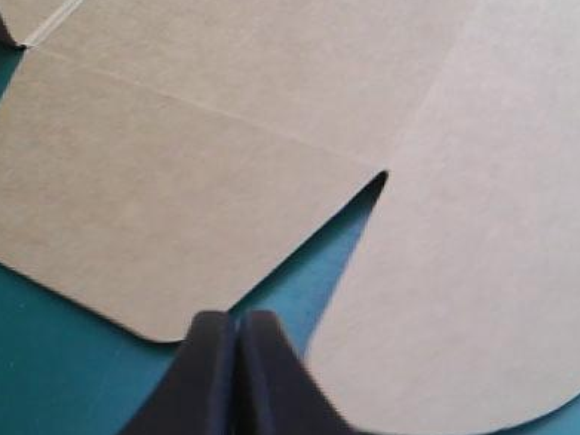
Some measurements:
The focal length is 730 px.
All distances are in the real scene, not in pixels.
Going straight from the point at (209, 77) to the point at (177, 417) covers ten inches.
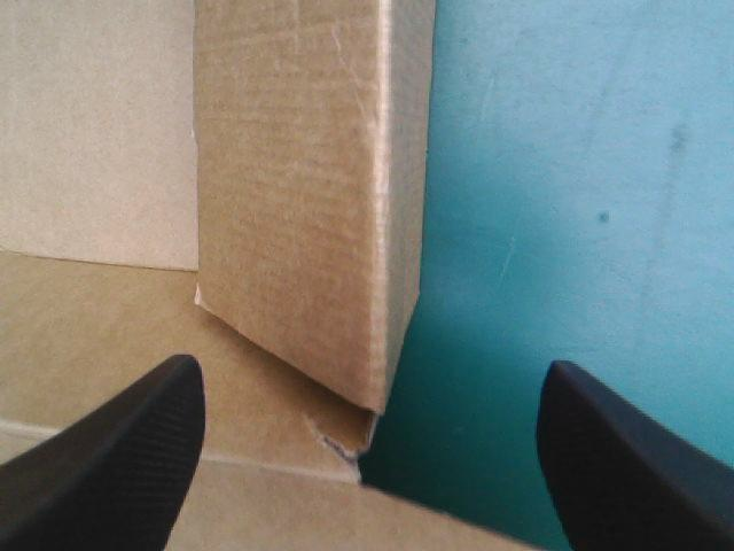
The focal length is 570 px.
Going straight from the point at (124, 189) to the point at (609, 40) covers eight inches.
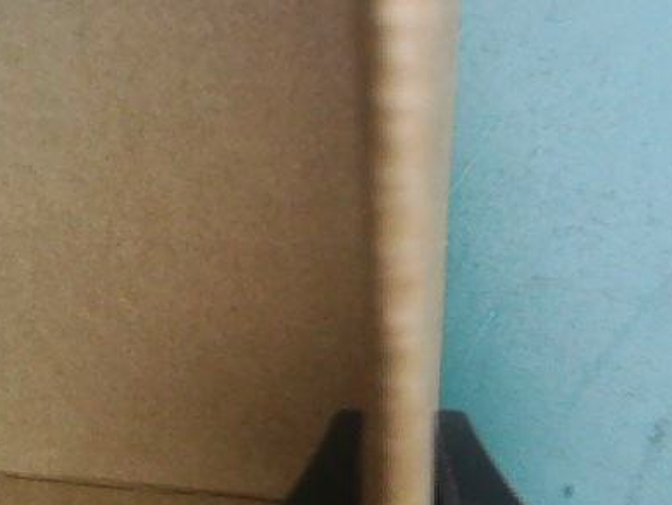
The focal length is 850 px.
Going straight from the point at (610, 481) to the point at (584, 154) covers five inches.
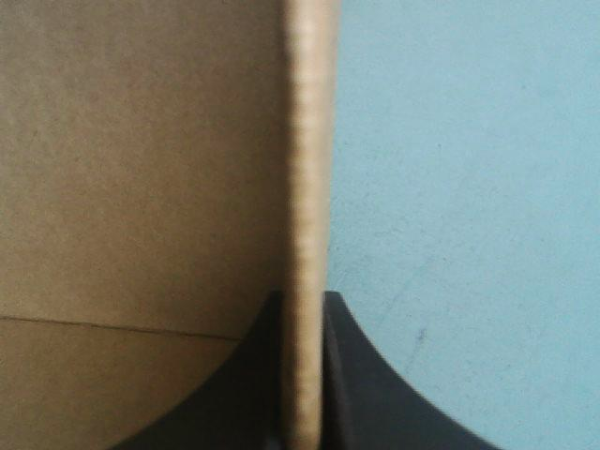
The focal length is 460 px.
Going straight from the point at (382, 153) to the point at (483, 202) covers three inches.
